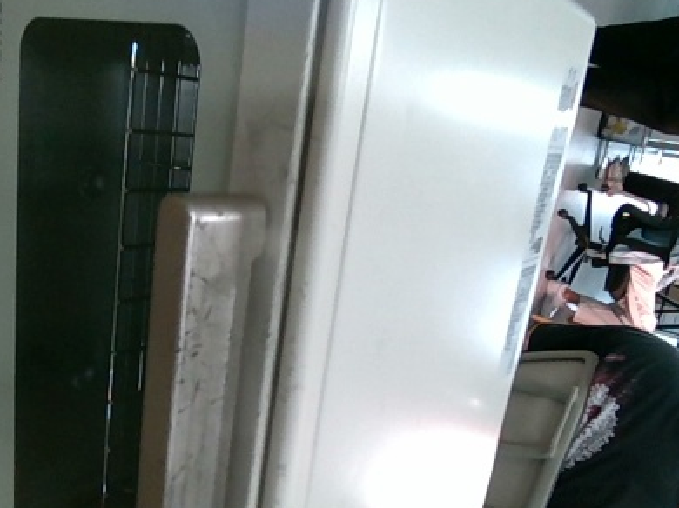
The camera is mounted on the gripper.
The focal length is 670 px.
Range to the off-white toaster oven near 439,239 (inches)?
around 8.9in
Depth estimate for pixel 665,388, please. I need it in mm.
around 1326mm
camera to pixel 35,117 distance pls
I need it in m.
around 0.252m
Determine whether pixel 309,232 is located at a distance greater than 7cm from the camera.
yes
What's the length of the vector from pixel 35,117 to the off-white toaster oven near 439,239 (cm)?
around 15.7cm
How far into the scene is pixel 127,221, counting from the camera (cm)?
around 32.1cm
